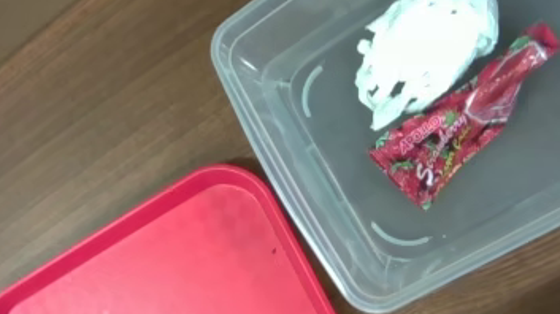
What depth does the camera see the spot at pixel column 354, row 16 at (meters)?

0.373

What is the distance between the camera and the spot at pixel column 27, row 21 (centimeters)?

44.8

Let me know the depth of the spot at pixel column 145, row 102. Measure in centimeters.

42.8

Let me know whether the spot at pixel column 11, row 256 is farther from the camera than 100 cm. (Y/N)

N

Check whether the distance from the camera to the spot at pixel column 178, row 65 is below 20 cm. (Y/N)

N

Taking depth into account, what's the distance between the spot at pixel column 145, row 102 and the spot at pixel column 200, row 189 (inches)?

3.6

